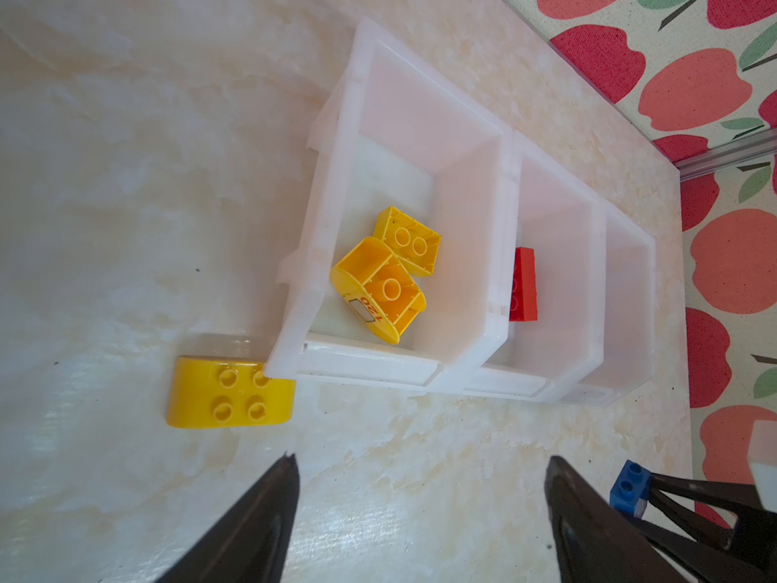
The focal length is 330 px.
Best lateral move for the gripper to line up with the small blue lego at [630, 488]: right.
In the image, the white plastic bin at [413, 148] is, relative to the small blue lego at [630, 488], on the left.
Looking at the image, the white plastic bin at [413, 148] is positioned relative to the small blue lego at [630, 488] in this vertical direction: up.
